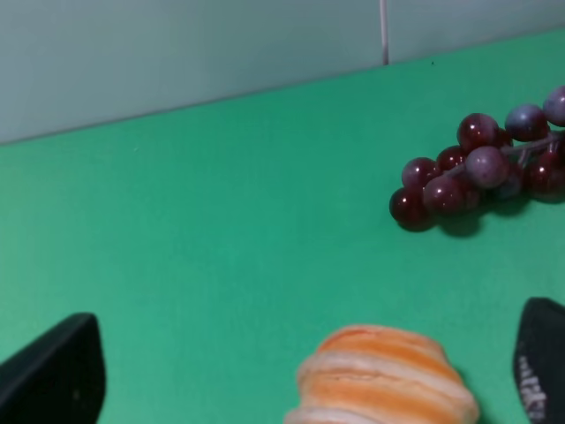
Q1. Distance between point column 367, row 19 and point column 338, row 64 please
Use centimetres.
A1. The distance is about 5.5 cm.

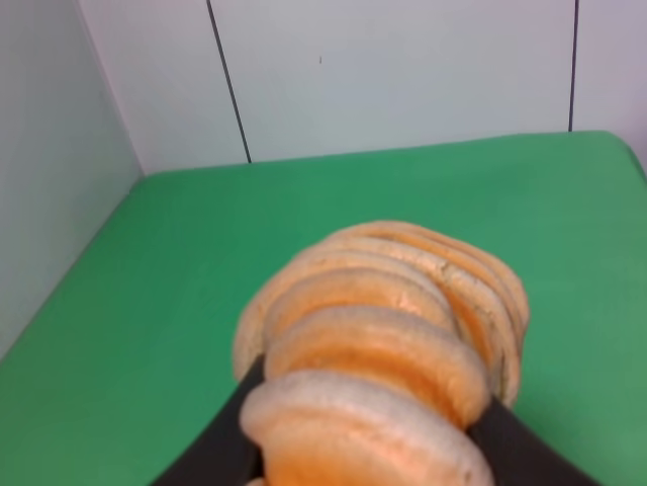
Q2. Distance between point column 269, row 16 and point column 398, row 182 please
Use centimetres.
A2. The distance is about 17.1 cm.

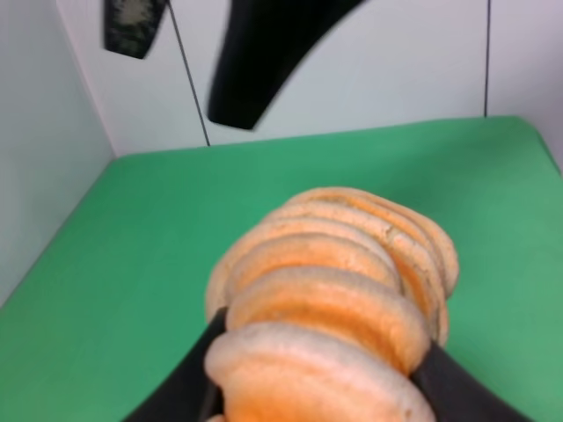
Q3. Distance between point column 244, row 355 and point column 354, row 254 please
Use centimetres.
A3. The distance is about 2.9 cm.

